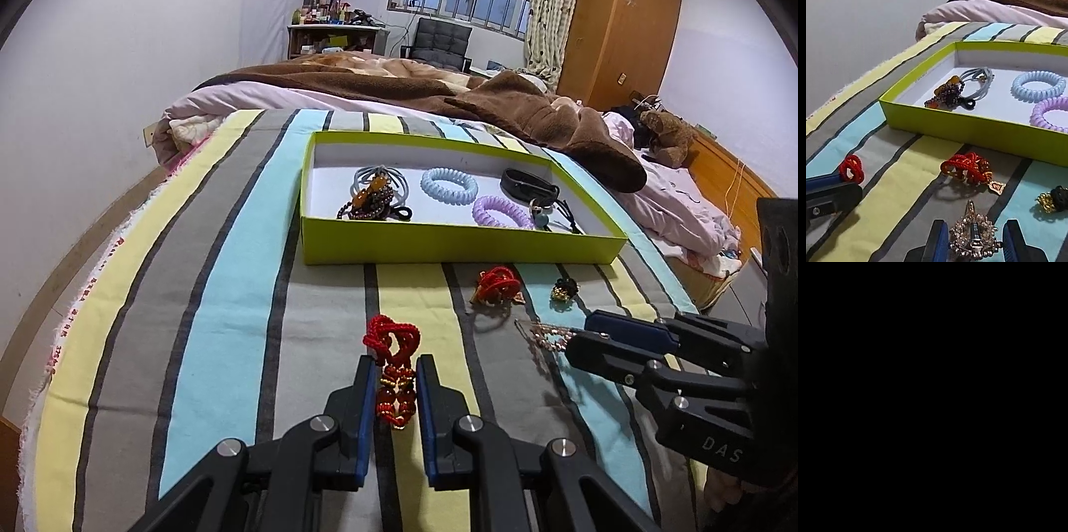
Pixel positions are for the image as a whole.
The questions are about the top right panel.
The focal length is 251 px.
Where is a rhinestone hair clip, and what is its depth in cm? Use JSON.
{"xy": [974, 236], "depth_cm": 13.1}
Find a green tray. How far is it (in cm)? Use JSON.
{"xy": [1040, 140], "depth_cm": 16.4}
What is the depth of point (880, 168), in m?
0.20
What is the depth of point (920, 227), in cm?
15.8
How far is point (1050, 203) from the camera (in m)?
0.15
